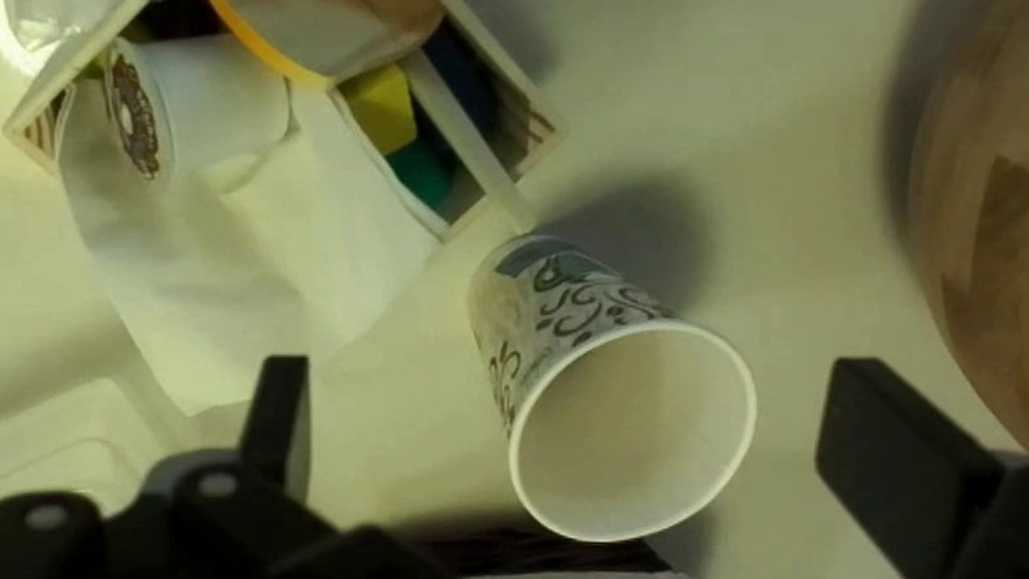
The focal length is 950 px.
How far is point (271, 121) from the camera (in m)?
0.298
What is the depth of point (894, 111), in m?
0.415
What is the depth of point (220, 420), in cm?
42.5
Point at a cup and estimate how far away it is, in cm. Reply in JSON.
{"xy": [621, 387], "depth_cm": 39.8}
